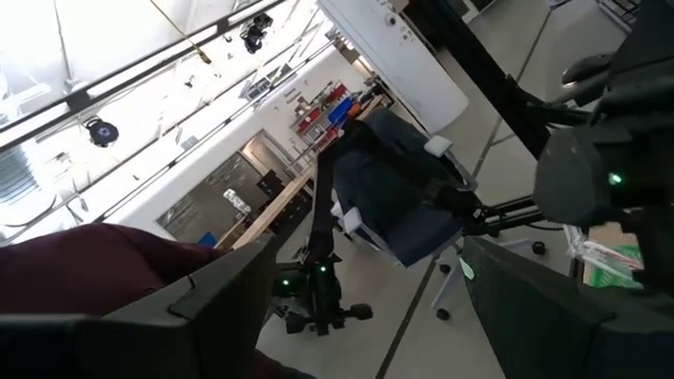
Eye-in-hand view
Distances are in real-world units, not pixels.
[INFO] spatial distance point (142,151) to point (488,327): 534.0 centimetres.
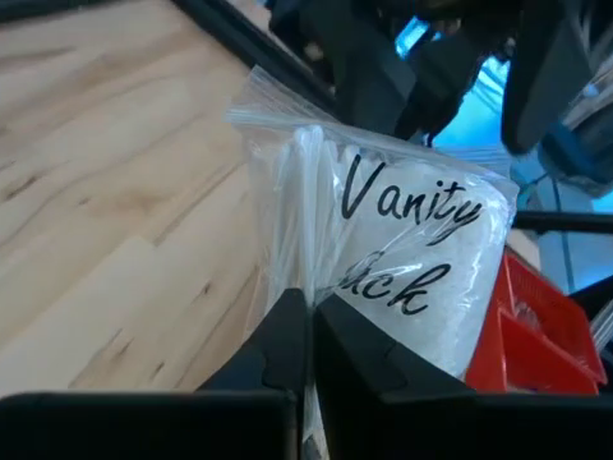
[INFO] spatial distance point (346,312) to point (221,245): 29.1 centimetres.
